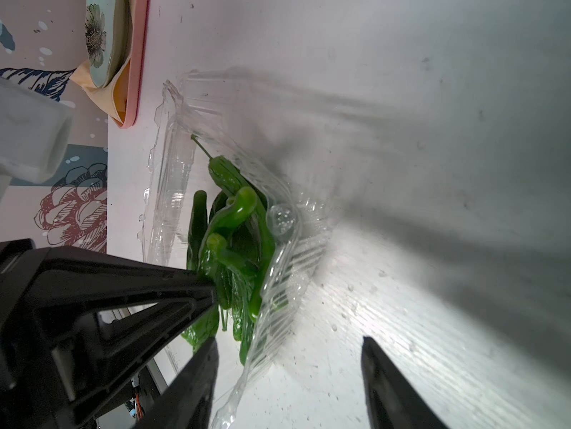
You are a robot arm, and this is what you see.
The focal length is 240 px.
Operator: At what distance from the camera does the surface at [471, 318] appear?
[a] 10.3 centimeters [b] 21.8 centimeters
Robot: a
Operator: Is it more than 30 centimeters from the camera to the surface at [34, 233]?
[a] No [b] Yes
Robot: b
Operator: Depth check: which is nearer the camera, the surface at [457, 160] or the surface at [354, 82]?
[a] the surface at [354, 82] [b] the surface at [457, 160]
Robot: b
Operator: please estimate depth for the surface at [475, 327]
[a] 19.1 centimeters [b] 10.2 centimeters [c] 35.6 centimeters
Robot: b
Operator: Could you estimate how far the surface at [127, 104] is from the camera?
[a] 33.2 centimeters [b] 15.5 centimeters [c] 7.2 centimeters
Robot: a
